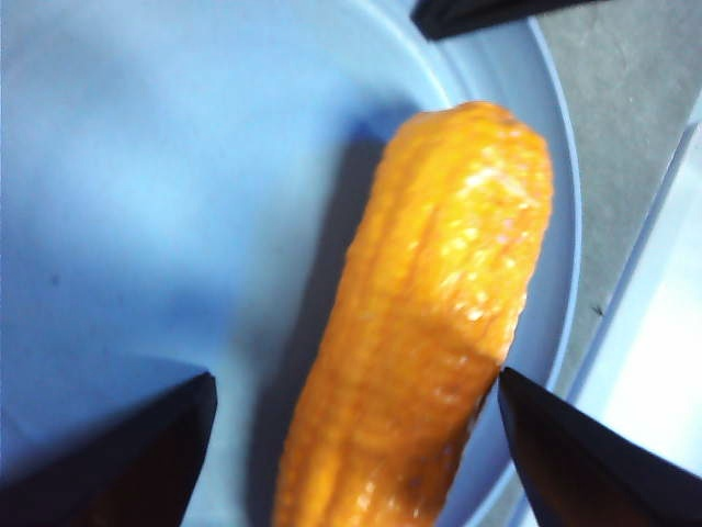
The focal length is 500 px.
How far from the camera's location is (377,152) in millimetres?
171

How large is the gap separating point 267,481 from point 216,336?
1.80 inches

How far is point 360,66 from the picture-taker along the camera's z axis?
167 millimetres

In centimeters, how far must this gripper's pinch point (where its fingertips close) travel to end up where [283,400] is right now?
3.8

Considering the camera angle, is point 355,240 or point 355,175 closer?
point 355,240

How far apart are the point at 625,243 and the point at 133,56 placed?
305mm

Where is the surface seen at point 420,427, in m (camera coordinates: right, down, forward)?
(0.014, 0.036, 0.111)

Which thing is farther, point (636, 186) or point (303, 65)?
point (636, 186)

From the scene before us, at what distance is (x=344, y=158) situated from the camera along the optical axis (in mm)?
165

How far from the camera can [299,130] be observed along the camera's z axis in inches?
6.22

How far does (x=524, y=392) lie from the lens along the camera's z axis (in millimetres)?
107

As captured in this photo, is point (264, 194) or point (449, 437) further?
point (264, 194)

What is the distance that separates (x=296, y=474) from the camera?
117 millimetres

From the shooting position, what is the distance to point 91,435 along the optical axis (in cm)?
12.6

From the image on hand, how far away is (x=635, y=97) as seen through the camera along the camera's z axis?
347 millimetres

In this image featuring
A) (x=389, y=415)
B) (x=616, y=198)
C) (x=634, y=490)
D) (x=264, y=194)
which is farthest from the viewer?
(x=616, y=198)

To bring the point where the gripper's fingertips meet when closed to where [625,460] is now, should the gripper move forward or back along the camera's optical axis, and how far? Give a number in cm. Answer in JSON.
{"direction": "back", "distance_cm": 4.4}

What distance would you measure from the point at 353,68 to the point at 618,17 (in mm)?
283

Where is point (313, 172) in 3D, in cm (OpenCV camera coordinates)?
(-1.5, -2.9, 16.0)

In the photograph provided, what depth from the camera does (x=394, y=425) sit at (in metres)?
0.110

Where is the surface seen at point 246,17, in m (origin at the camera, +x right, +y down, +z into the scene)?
(-0.033, -0.073, 0.148)

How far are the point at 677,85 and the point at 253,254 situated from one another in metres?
0.362

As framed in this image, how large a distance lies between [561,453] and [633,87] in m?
0.338

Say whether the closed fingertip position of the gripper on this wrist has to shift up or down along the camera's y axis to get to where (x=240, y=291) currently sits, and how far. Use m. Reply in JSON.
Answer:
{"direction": "up", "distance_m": 0.022}

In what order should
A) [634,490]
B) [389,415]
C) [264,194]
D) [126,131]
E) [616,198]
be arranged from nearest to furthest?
[634,490] → [389,415] → [126,131] → [264,194] → [616,198]

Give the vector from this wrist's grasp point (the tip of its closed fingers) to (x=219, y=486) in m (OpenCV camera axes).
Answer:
(-0.041, 0.034, 0.019)

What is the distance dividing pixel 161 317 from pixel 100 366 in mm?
19
